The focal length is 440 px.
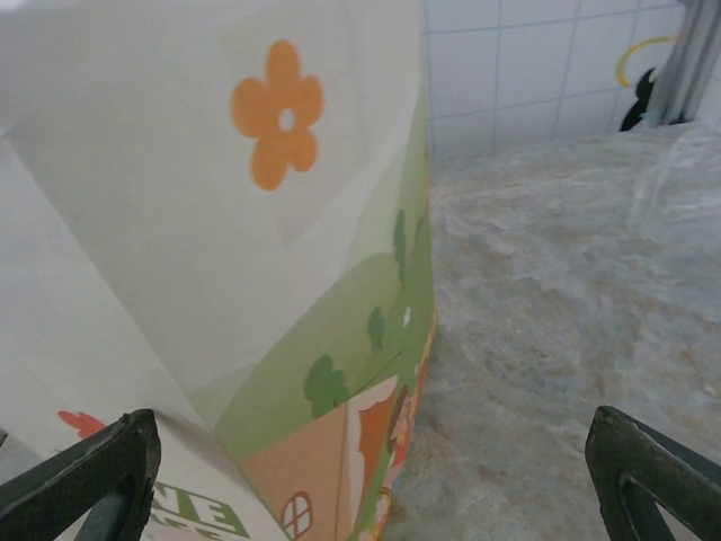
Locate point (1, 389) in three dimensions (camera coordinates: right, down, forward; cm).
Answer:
(-10.0, 3.3, 12.1)

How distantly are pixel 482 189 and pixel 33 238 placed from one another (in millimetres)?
464

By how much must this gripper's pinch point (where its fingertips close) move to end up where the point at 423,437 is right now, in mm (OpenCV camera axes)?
(35, 73, 188)

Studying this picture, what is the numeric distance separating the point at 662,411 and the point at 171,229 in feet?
1.031

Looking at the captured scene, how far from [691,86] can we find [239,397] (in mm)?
682

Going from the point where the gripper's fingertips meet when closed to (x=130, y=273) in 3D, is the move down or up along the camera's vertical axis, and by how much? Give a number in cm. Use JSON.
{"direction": "up", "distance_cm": 3.4}

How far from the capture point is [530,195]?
0.465 m

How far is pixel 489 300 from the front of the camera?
36.3 cm

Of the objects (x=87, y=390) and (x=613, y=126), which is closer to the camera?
(x=87, y=390)

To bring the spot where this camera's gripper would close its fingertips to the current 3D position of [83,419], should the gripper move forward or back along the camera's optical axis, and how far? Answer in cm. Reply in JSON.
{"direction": "forward", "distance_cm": 2.0}

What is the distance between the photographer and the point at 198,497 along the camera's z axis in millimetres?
128

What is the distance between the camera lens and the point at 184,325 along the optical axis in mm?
79

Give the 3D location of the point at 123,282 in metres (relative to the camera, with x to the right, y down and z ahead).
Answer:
(-0.038, 0.002, 0.068)

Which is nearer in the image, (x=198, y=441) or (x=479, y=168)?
(x=198, y=441)

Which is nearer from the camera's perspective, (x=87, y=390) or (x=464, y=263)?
(x=87, y=390)

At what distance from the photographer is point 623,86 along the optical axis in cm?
57.2

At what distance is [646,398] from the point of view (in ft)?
0.929

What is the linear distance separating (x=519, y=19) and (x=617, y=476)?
0.560m

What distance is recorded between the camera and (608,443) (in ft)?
0.282

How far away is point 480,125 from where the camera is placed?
0.596m

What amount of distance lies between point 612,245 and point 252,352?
38.8cm

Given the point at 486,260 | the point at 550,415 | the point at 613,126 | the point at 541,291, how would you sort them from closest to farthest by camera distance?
the point at 550,415, the point at 541,291, the point at 486,260, the point at 613,126

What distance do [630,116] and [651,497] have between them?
66.5 cm

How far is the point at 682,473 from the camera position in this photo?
67 millimetres

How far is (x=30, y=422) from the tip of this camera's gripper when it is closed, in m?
0.110

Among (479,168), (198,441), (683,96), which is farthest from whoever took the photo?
(683,96)

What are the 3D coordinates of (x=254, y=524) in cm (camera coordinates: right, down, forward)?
(-3.3, 7.5, 13.0)
